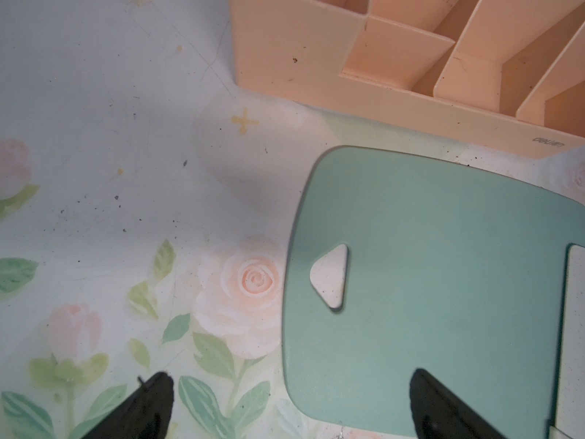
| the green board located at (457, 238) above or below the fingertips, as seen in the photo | above |
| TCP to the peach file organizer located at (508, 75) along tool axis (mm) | 196 |
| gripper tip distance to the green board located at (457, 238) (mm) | 227 |
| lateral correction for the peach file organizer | right |
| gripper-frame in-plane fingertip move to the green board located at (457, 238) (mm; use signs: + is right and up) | (+165, -35) |
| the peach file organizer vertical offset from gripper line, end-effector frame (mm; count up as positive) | +101 |
